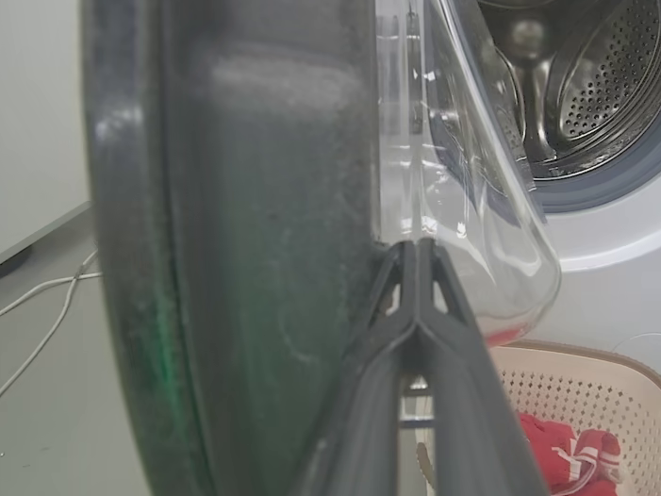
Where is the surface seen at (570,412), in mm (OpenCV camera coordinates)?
(332, 233, 605)

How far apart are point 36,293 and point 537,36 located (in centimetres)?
111.9

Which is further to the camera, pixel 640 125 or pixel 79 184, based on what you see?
pixel 79 184

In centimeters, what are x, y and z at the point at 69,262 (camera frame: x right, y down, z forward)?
(-57.8, 3.0, 117.2)

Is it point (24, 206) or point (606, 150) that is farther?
point (24, 206)

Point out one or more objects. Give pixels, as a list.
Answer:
- door (240, 135)

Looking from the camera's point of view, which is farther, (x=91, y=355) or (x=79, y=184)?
(x=79, y=184)

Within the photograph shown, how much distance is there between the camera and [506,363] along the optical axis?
61.3 centimetres

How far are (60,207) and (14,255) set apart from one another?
138 millimetres

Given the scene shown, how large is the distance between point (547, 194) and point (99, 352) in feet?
2.602

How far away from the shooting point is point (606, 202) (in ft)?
1.715

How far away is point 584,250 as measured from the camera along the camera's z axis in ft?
1.836

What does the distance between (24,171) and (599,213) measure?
112.3cm

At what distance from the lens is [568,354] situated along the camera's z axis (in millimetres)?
574

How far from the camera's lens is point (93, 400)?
2.656 feet

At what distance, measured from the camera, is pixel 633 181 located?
500mm

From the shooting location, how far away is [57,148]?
1144mm

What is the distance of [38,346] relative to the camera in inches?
36.58
